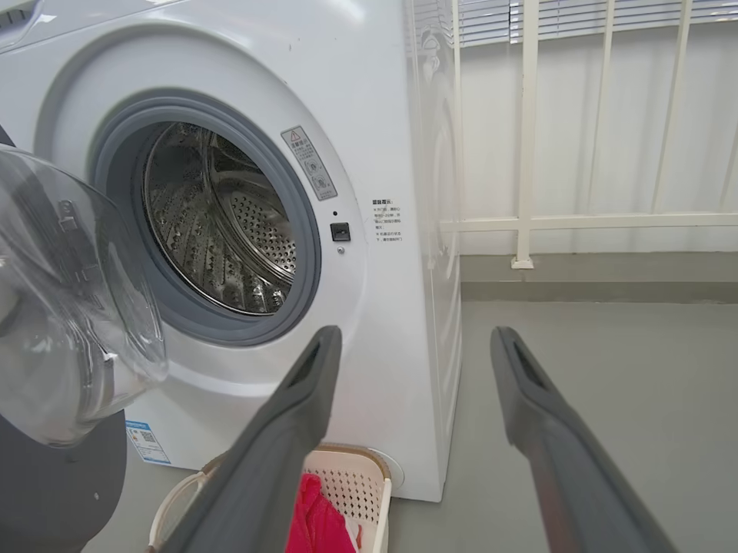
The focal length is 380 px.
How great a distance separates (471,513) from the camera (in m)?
0.557

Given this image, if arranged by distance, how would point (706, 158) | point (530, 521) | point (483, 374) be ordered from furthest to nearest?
1. point (706, 158)
2. point (483, 374)
3. point (530, 521)

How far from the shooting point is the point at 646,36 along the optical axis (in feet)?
3.471

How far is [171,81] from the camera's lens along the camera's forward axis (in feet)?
1.442

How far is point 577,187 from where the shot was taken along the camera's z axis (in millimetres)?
1279

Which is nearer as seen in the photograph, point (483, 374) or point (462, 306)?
point (483, 374)

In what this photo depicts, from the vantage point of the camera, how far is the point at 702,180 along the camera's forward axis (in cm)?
111.3

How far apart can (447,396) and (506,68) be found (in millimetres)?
1099

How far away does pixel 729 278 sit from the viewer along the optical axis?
101.2 cm

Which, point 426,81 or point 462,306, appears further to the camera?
point 462,306

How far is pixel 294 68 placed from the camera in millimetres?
380

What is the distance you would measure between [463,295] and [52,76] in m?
1.079

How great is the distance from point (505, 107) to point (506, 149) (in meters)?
0.130

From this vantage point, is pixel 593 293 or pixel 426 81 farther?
pixel 593 293

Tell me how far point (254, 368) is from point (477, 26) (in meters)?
1.213

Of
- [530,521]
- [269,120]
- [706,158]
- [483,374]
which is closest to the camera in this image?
[269,120]

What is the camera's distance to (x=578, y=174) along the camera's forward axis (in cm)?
126.8

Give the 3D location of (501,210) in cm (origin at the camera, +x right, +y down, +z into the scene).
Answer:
(48.1, -24.2, 137.9)

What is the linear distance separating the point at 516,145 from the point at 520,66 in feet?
0.774

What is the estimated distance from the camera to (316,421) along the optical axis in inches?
3.31

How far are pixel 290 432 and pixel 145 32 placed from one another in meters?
0.496

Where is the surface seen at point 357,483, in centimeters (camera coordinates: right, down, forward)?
(-2.0, 30.8, 54.7)

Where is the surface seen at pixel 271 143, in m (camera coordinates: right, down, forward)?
(-0.106, -0.144, 0.435)
